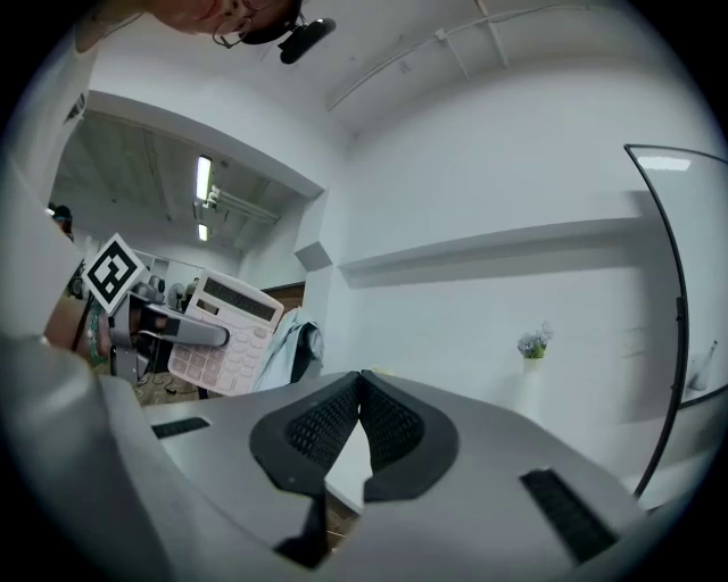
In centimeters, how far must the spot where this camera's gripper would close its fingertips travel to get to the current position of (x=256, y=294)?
18.8

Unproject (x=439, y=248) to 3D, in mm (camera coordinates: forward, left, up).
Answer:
(823, -379, 205)

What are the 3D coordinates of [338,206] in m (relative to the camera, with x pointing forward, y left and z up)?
(1.300, 0.216, 0.666)

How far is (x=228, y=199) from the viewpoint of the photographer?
2.292 m

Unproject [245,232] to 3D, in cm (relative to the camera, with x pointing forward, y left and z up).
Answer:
(384.2, 313.3, 147.0)

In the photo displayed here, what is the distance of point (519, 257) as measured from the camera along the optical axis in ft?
2.065

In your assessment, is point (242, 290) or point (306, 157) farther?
point (306, 157)

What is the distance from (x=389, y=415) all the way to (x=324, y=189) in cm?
160.3

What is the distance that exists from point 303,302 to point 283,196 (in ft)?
7.809

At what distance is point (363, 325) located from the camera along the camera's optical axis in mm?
1177

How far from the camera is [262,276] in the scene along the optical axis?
274.4cm

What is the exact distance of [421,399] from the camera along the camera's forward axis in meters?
0.074

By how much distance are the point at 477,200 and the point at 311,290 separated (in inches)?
50.00

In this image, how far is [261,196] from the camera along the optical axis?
2679 mm

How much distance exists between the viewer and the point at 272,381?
70.8 cm

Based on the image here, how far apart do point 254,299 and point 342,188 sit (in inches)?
56.24

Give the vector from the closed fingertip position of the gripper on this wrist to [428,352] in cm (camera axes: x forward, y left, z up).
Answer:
(73.5, -33.8, -28.5)

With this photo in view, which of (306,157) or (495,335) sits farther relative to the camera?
(306,157)

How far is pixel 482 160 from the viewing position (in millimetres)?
659

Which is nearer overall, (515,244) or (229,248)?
(515,244)

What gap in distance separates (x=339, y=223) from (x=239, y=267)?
16.494 feet

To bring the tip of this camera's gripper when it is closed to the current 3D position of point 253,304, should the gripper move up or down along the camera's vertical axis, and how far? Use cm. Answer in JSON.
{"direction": "up", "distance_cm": 3.1}

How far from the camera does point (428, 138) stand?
3.021ft

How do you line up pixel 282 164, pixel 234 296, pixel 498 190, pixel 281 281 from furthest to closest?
pixel 281 281
pixel 282 164
pixel 498 190
pixel 234 296

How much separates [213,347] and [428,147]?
1396 millimetres

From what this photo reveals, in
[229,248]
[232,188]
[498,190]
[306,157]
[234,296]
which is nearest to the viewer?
[234,296]

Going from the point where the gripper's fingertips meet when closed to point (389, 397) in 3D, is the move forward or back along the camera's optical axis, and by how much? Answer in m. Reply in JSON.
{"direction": "back", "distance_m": 0.029}
